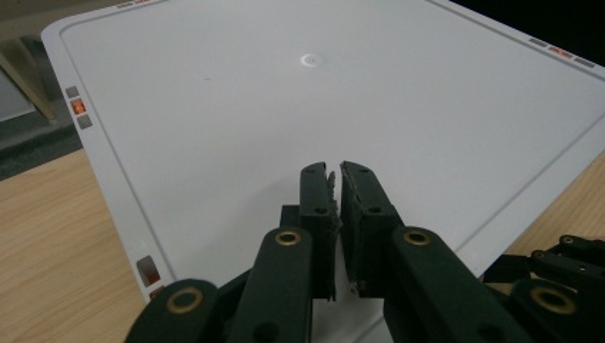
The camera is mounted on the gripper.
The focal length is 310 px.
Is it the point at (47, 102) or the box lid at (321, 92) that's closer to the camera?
the box lid at (321, 92)
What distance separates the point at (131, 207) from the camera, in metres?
0.108 m
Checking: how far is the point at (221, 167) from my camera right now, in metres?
0.123 m
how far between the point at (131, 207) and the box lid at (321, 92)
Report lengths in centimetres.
9.9 cm
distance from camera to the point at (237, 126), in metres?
0.138 m
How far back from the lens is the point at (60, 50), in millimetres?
172 mm
